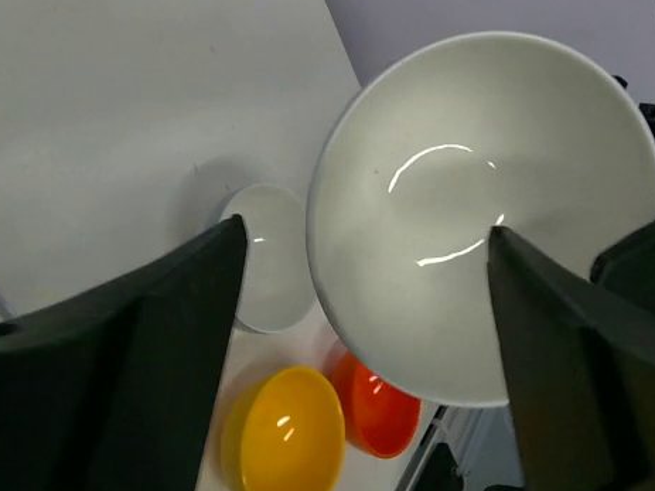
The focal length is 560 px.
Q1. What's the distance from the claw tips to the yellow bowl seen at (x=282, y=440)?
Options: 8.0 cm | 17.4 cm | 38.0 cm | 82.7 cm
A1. 38.0 cm

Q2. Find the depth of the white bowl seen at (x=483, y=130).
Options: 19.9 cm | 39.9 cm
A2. 19.9 cm

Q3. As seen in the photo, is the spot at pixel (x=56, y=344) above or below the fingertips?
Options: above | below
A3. below

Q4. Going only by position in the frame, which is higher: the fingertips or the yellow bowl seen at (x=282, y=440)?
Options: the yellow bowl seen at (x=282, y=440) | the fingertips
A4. the fingertips

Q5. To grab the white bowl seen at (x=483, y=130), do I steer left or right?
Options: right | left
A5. right

